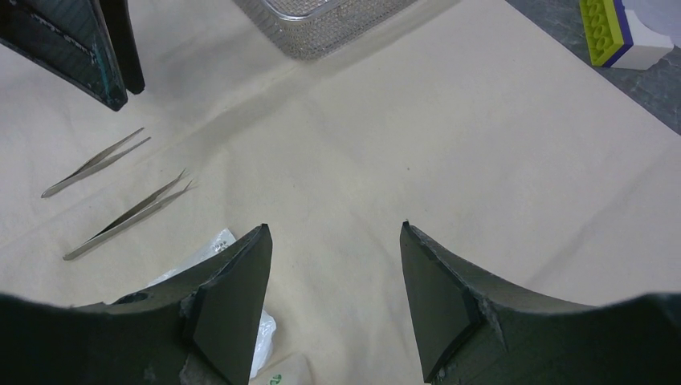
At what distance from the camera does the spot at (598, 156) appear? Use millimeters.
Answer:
325 mm.
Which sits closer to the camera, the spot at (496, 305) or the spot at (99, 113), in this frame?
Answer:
The spot at (496, 305).
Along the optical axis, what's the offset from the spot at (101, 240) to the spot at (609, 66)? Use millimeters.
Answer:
75 mm.
